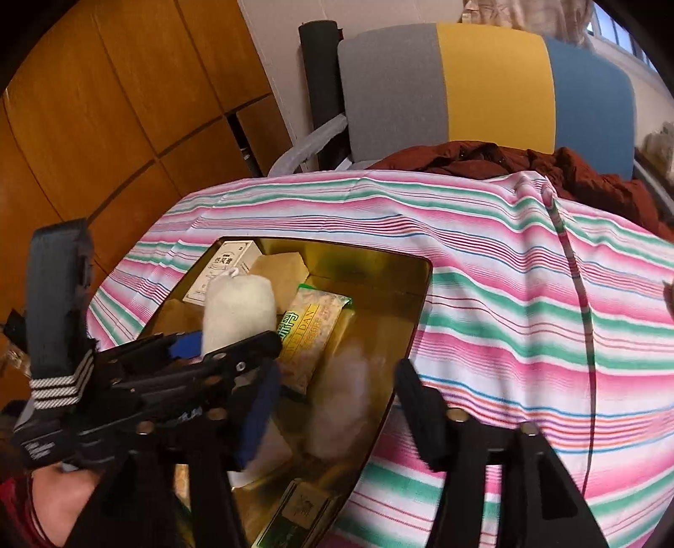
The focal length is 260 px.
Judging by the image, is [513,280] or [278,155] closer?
[513,280]

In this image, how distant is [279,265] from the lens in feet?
0.853

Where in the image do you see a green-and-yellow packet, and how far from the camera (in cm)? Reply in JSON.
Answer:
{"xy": [314, 332], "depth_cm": 21.7}

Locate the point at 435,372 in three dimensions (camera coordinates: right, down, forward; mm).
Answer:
(77, 59, 183)

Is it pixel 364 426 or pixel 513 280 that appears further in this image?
pixel 513 280

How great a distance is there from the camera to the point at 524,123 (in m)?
0.503

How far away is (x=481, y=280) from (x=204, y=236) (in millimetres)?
452

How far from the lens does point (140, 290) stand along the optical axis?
39.4cm

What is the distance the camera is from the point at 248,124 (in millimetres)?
948

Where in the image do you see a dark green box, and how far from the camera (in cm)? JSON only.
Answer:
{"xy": [303, 506], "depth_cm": 11.6}

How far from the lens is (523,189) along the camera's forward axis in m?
0.285

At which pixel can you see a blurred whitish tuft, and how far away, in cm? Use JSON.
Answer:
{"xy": [349, 400], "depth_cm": 19.2}

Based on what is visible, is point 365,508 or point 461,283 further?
point 461,283

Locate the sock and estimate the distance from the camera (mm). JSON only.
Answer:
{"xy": [237, 316], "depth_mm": 168}

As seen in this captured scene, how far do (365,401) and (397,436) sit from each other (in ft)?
0.127

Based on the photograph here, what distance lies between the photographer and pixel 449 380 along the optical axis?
0.568ft

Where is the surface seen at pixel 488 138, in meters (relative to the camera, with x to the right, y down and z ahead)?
(0.489, -0.501, 0.610)

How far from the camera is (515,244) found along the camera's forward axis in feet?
0.794

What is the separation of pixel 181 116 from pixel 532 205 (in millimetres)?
1074

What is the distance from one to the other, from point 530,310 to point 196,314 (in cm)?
32.1

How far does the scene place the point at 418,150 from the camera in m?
0.559
